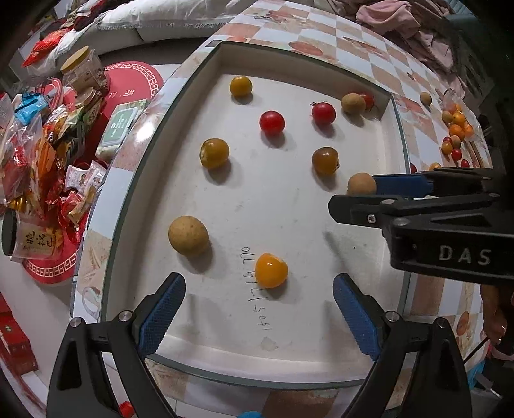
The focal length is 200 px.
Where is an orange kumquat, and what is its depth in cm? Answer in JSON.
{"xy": [270, 270], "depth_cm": 11.9}
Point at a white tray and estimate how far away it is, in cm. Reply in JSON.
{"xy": [225, 58], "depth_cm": 17.2}
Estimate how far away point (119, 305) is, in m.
0.109
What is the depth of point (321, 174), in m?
0.158
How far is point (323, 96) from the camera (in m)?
0.183
